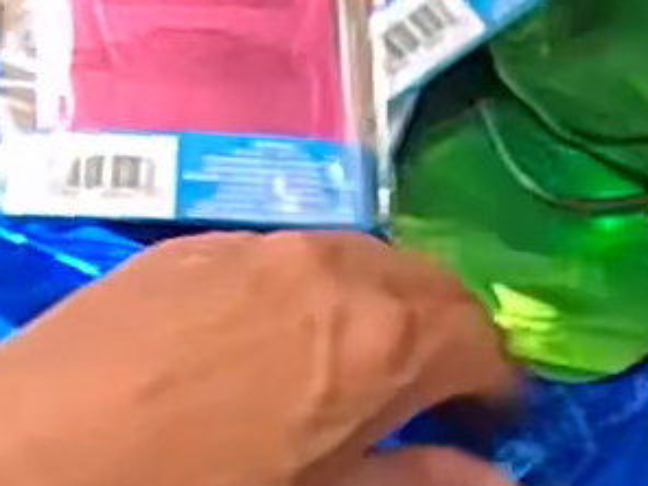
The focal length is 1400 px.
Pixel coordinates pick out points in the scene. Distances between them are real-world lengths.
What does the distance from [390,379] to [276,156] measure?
13.6 cm

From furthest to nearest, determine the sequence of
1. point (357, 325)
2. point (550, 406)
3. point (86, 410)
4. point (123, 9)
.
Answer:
point (123, 9)
point (550, 406)
point (357, 325)
point (86, 410)

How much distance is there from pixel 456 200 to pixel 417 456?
0.13 meters

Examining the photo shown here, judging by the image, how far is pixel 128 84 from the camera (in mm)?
427

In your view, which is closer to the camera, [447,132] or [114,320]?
[114,320]

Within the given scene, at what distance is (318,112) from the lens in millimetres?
429

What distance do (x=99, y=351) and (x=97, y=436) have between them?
0.02 meters

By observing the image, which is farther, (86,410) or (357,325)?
(357,325)

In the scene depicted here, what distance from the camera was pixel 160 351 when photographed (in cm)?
28.9

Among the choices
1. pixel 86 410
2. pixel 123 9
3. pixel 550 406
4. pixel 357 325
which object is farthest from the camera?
pixel 123 9

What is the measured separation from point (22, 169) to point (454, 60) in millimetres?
144

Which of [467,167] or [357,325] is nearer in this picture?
[357,325]

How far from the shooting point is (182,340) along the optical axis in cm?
29.2

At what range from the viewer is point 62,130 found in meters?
0.42

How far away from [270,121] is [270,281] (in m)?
0.12

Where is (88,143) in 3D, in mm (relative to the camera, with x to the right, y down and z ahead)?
(-71, -30, 419)

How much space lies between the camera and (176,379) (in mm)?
283

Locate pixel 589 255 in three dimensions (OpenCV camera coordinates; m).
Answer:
(0.079, 0.003, 0.427)

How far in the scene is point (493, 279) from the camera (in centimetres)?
41.9

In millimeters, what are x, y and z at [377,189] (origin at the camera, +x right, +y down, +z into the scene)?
(16, -16, 425)

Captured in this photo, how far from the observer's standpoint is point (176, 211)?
0.41 meters

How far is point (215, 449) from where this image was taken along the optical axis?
282 millimetres

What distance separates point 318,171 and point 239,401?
0.15m
